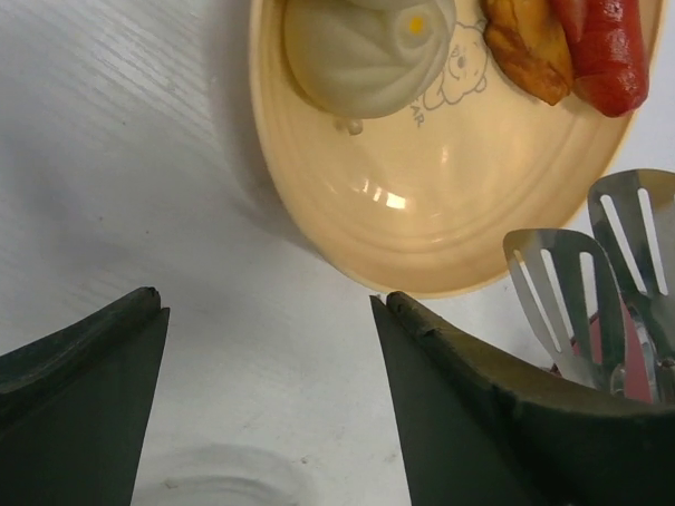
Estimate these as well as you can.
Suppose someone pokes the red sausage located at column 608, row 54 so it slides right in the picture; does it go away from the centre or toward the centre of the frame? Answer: Away from the centre
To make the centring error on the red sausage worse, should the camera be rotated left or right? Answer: Left
